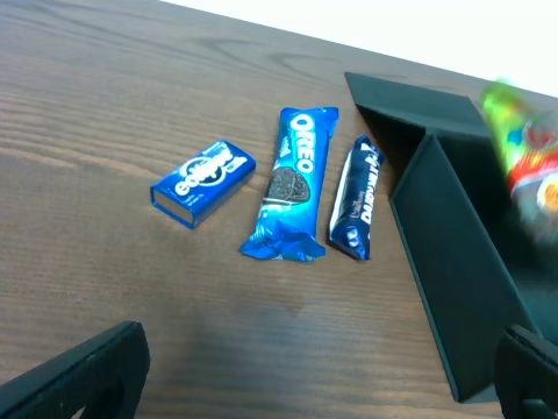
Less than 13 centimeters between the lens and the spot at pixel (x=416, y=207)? No.
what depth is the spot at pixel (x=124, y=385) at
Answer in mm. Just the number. 90
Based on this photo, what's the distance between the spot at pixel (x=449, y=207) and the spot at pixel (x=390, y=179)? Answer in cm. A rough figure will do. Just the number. 11
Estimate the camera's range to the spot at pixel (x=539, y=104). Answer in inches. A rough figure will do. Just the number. 24
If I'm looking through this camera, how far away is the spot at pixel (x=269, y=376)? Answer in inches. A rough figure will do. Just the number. 9
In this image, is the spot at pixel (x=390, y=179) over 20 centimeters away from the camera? Yes.
